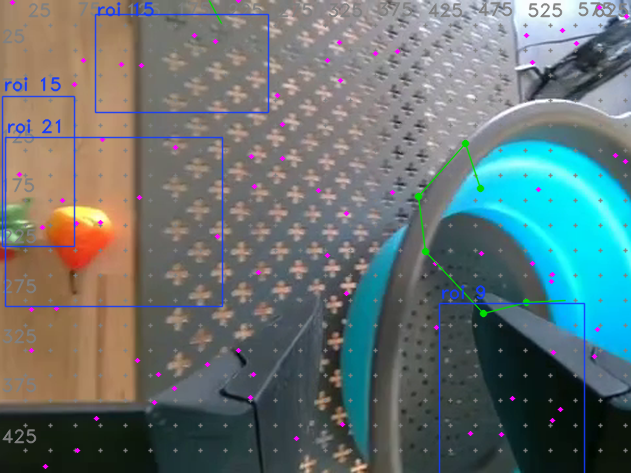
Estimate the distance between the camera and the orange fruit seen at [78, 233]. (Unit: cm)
Around 24.5 cm.
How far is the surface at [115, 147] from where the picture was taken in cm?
Maybe 28.2 cm.
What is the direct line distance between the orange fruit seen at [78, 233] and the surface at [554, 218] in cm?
Best guess: 25.1 cm.
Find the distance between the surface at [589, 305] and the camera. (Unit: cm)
Roughly 21.2 cm from the viewpoint.
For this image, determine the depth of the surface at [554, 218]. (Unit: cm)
19.9 cm.
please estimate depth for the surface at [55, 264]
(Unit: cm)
26.3 cm.
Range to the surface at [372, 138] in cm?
Close to 20.2 cm.
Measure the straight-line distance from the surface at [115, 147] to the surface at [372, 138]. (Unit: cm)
17.3 cm
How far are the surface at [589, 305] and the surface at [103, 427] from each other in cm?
Roughly 24.2 cm.
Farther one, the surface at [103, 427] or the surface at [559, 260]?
I think the surface at [559, 260].
